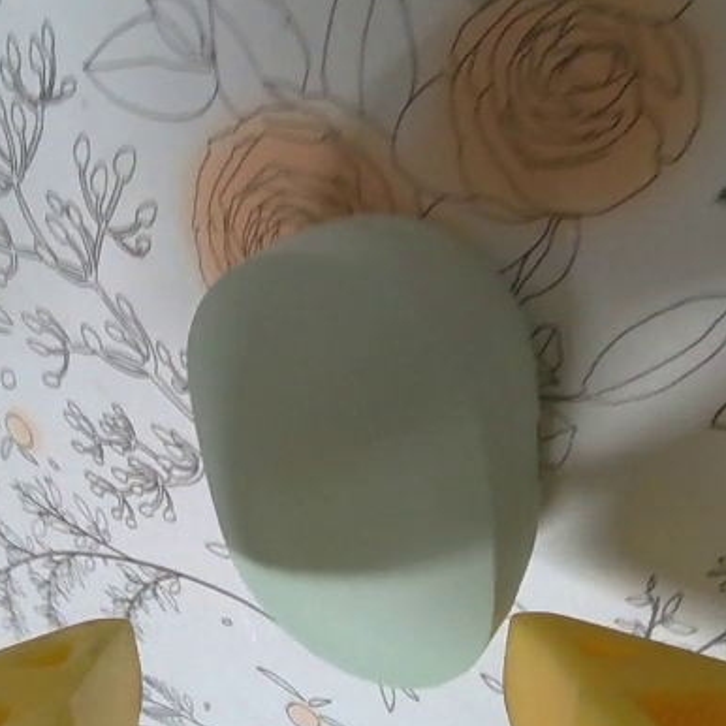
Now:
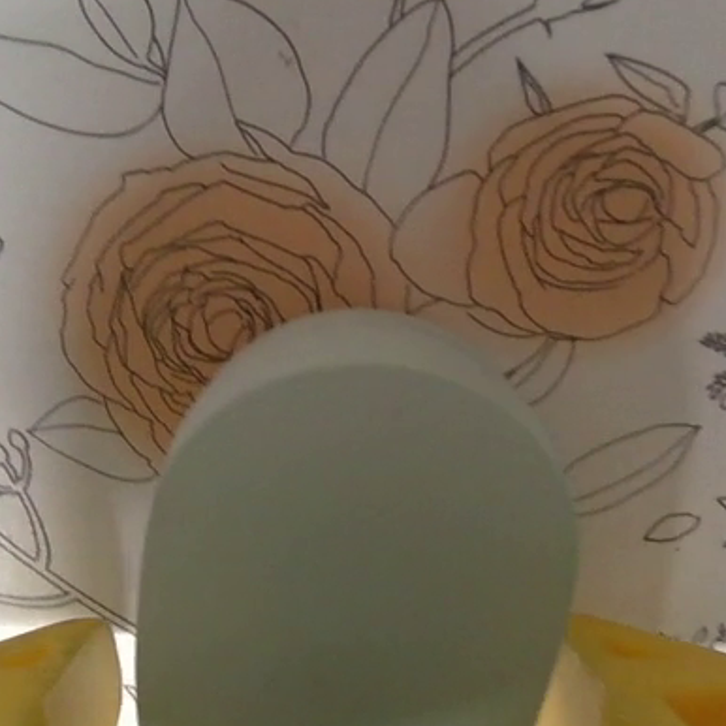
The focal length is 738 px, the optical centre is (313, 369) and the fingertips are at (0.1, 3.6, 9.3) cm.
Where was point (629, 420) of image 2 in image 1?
[657, 296]
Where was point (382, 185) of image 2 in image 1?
[374, 106]
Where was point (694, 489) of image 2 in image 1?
out of view
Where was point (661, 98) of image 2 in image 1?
out of view
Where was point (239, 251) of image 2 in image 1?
[289, 185]
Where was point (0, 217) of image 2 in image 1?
[151, 188]
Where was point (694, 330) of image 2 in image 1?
[707, 186]
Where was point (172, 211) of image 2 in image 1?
[241, 163]
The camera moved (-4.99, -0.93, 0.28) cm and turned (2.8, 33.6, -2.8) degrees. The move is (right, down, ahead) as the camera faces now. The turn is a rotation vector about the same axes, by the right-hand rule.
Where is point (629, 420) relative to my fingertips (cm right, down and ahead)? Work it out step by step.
Match in image 1: (657, 296)
Lens distortion: small
With the camera's turn undone = (657, 296) rotated by (-2.8, -33.6, 2.8) degrees = (203, 343)
Shift in x = 203 - 629 = -426 px
Pixels from centre = 203 - 313 = -110 px
Depth = (focal length * move right - pixels from centre * move ahead) / shift = (738 * (-4.99) - (-110) * 0.28) / (-426) = (-3682.62 - (-30.8)) / (-426) = -3651.82 / (-426) = 8.6 cm
Right of the camera = (x - centre x) * depth / focal length = (629 - 313) * 8.6 / 738 = 3.7 cm
Down from the camera = (y - centre y) * depth / focal length = (420 - 369) * 8.6 / 738 = 0.6 cm
Offset = (right, down, depth) - fingertips = (3.7, 0.6, 8.6) - (0.1, 3.6, 9.3) = (3.6, -3.0, -0.7) cm
Would closing now pinch that exact spot? no
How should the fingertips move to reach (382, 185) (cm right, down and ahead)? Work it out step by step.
Match in image 1: (374, 106)
Lens distortion: small
With the camera's turn undone = (374, 106) rotated by (-2.8, -33.6, 2.8) degrees = (-76, 108)
Shift in x = -76 - 382 = -458 px
Pixels from centre = -76 - 313 = -389 px
Depth = (focal length * move right - pixels from centre * move ahead) / shift = (738 * (-4.99) - (-389) * 0.28) / (-458) = (-3682.62 - (-108.92)) / (-458) = -3573.7 / (-458) = 7.8 cm
Right of the camera = (x - centre x) * depth / focal length = (382 - 313) * 7.8 / 738 = 0.7 cm
Down from the camera = (y - centre y) * depth / focal length = (185 - 369) * 7.8 / 738 = -1.9 cm
Offset = (right, down, depth) - fingertips = (0.7, -1.9, 7.8) - (0.1, 3.6, 9.3) = (0.6, -5.5, -1.5) cm
Would closing now pinch that exact spot? no
